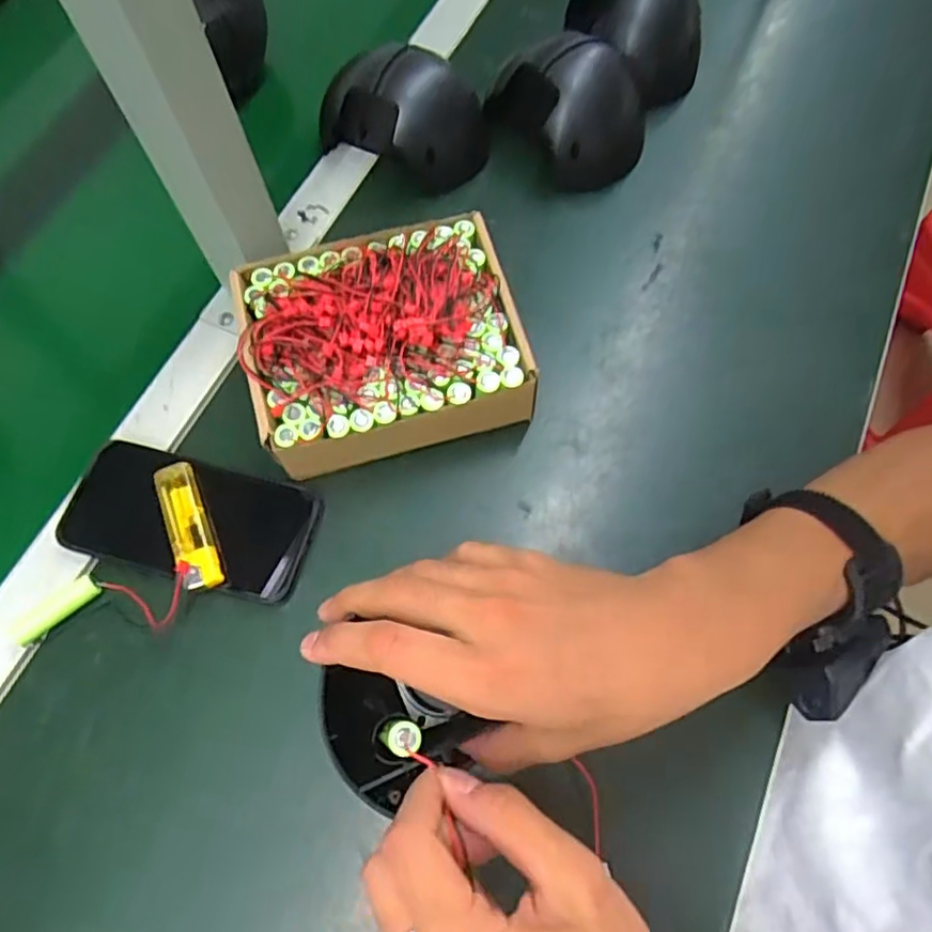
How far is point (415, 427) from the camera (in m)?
0.386
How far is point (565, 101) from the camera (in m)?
0.482
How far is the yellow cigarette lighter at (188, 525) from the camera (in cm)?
39.6
